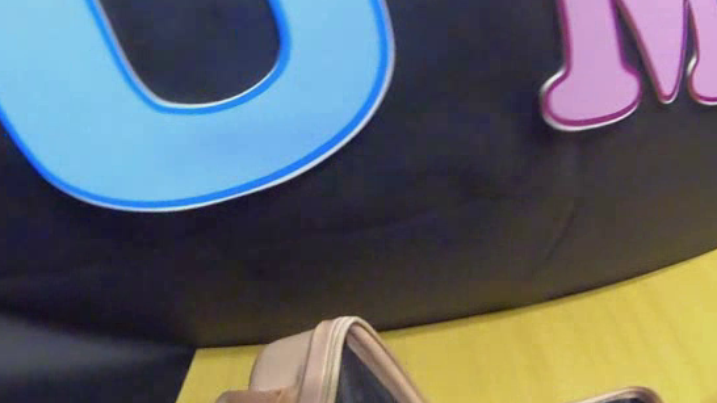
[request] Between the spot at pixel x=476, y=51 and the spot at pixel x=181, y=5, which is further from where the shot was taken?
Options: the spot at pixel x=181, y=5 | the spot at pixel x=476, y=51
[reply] the spot at pixel x=476, y=51
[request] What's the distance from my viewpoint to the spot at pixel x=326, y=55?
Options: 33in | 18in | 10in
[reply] 10in
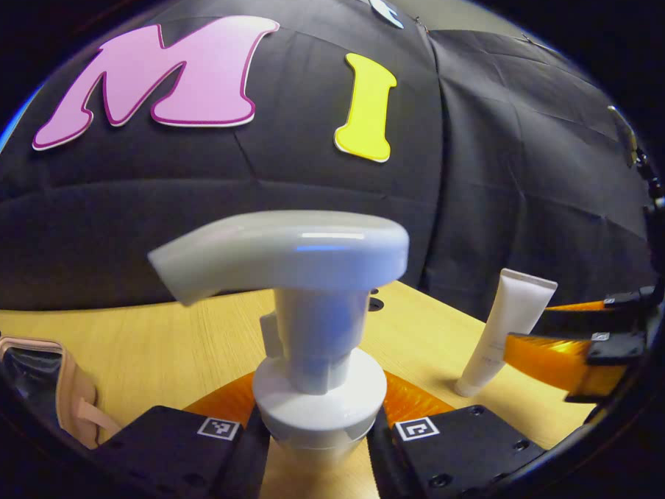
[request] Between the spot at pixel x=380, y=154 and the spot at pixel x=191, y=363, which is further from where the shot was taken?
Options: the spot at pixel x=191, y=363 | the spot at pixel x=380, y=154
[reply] the spot at pixel x=380, y=154
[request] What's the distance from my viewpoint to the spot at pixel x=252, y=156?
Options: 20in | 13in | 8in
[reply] 13in
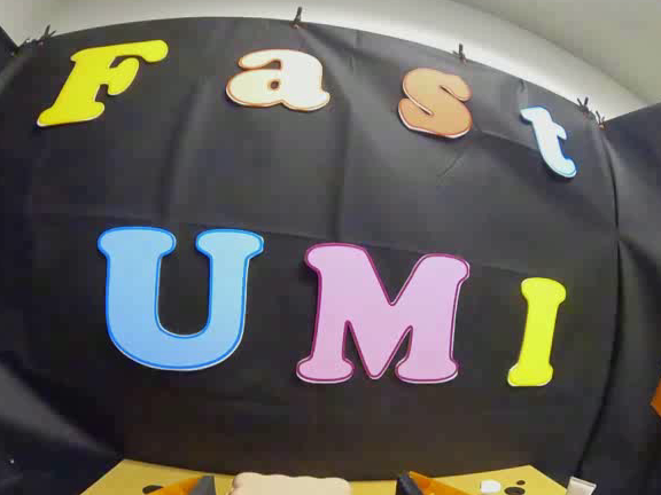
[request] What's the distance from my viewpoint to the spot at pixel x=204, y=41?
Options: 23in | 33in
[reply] 33in
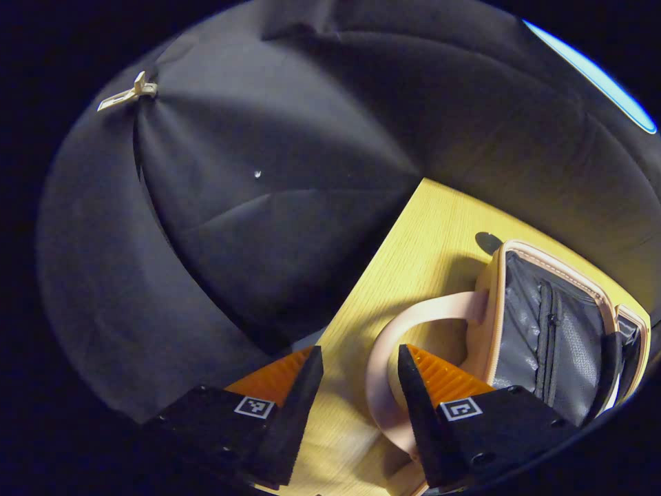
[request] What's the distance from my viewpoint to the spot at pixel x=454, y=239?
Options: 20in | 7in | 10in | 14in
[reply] 10in
